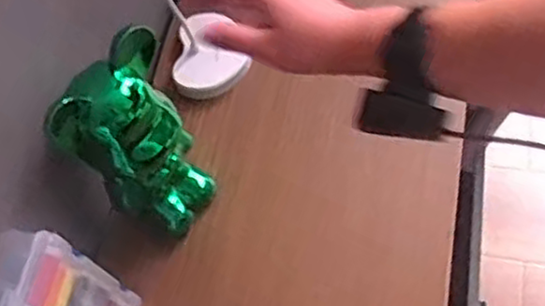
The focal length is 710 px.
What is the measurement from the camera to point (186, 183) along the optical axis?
841 millimetres

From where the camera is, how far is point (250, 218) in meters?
0.940

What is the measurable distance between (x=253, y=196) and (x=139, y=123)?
28.2 centimetres

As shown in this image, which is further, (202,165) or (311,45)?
(202,165)

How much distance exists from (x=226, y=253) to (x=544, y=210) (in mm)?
737

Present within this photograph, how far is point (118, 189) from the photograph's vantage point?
79.0 cm

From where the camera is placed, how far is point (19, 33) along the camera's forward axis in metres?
1.055

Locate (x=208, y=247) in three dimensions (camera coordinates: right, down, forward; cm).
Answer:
(-8.4, 12.3, 92.5)

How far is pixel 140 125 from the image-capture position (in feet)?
2.286

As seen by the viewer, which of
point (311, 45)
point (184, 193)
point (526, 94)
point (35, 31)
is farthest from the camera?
point (35, 31)

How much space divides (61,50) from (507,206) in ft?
2.893

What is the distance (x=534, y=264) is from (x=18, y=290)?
3.663 feet

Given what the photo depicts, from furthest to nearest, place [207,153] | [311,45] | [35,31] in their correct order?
[35,31], [207,153], [311,45]

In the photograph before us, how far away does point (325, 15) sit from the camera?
0.572 m

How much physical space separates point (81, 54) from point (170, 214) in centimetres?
38.7

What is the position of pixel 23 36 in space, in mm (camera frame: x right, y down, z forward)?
(-383, -180, 1059)

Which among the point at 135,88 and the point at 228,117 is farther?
the point at 228,117

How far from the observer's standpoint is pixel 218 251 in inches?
36.46

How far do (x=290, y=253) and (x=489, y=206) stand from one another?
615 millimetres

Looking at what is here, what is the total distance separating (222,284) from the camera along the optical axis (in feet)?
3.013

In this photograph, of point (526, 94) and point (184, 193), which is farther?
point (184, 193)

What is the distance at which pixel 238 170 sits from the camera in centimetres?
93.8

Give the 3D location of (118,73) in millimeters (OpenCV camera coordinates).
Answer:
(-149, -77, 673)
